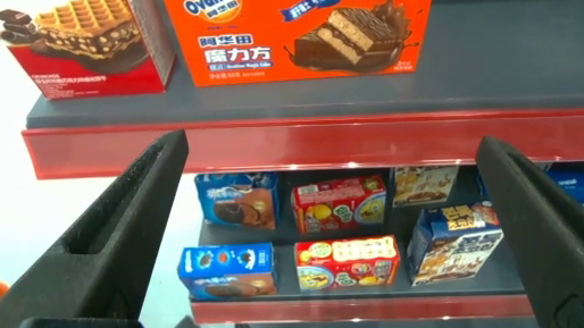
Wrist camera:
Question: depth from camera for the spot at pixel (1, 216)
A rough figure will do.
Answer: 133 cm.

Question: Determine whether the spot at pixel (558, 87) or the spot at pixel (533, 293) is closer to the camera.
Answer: The spot at pixel (533, 293).

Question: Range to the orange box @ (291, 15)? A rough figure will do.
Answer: 24 cm.

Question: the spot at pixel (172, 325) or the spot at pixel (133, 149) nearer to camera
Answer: The spot at pixel (133, 149).

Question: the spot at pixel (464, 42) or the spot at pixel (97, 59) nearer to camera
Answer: The spot at pixel (97, 59).

